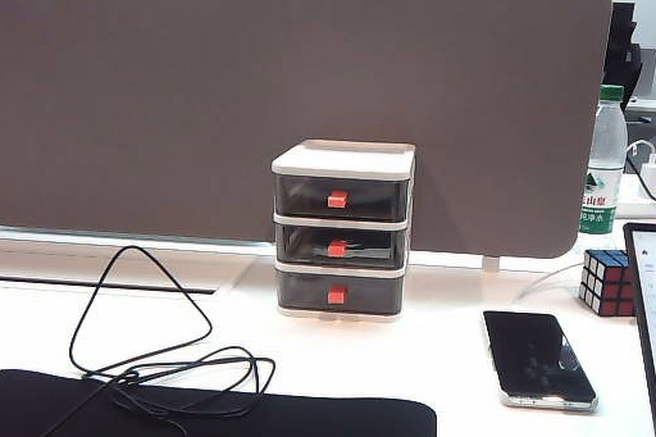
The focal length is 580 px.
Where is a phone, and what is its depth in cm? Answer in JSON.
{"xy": [536, 365], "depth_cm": 49.0}
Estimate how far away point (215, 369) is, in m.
0.49
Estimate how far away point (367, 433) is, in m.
0.41
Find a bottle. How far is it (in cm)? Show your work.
Position in the image: (607, 154)
Opposite edges: (595, 234), (618, 86)
Size in pixels = √((618 - 595)² + (234 - 86)²) = 150 px
True size ≈ 20.9 cm
Depth = focal length × true size / size in pixels = 580 × 20.9 / 150 = 80.8 cm
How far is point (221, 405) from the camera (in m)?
0.43
